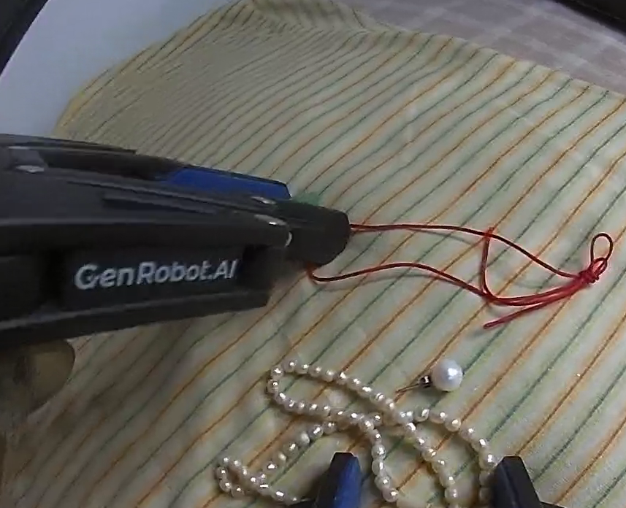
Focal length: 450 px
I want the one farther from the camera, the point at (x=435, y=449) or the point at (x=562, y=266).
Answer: It's the point at (x=562, y=266).
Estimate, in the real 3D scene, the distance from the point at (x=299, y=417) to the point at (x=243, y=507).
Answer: Roughly 0.033m in a straight line.
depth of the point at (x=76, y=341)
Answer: Approximately 0.179m.
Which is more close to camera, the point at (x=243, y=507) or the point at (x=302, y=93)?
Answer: The point at (x=243, y=507) is in front.
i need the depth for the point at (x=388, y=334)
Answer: Looks like 0.135m.
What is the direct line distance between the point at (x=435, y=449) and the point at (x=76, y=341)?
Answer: Just about 0.157m.
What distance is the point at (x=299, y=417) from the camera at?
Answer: The point at (x=299, y=417) sits about 0.128m away.
